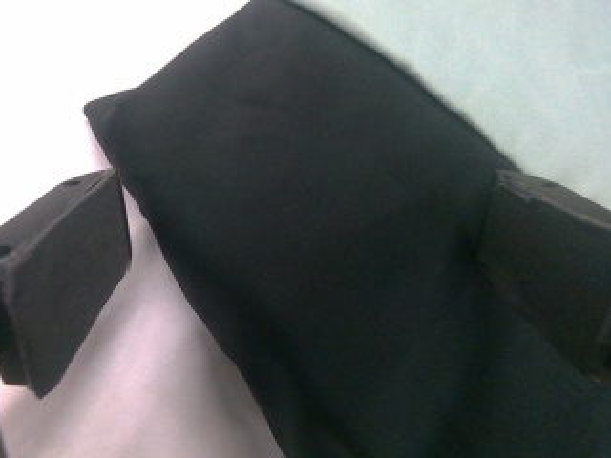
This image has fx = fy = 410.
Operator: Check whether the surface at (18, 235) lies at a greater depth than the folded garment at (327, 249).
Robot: no
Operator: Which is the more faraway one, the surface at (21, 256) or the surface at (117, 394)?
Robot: the surface at (117, 394)
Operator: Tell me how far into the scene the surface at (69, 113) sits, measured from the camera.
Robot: 11.9 cm
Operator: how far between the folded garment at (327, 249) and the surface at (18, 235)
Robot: 5.5 cm
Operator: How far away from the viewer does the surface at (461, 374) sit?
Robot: 9.3 cm
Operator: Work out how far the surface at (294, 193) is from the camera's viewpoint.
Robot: 8.7 cm
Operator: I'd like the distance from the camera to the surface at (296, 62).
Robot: 9.4 cm
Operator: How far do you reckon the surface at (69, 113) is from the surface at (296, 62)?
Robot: 7.4 cm
